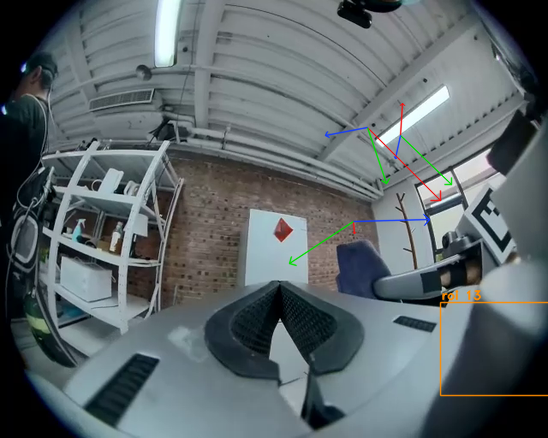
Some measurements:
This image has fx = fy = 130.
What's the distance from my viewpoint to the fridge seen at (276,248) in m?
0.98
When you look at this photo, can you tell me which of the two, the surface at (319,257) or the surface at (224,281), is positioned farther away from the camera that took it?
surface at (319,257)
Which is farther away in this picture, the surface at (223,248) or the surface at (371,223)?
surface at (371,223)
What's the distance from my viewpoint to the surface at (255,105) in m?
1.33
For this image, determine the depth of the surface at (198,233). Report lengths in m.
1.33
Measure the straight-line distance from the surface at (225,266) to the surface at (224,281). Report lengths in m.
0.17
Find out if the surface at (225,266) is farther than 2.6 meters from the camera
No
